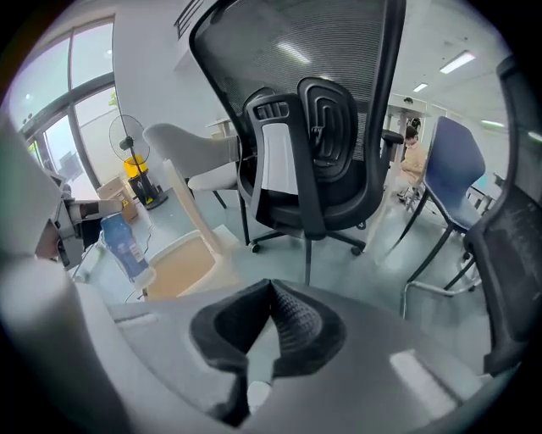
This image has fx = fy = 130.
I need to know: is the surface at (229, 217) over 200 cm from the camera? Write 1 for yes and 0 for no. 0
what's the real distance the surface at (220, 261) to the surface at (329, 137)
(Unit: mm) 392 mm
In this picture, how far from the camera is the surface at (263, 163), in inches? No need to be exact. 12 in
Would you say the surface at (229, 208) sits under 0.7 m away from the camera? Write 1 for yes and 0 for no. 0
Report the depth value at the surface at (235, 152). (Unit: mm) 537 mm
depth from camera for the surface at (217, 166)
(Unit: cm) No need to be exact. 52 cm
